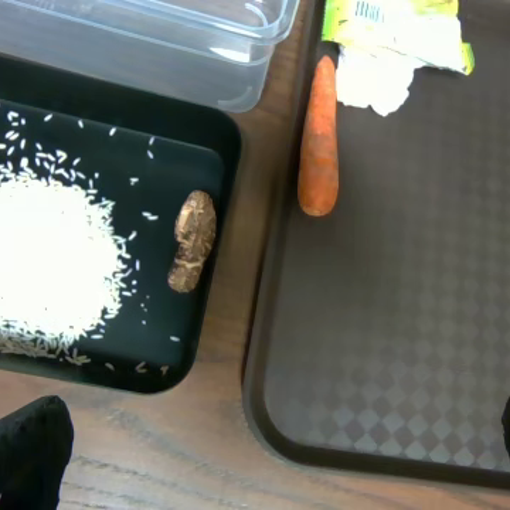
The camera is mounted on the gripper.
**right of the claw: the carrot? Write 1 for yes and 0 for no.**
1

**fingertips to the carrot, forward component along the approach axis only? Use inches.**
9.6

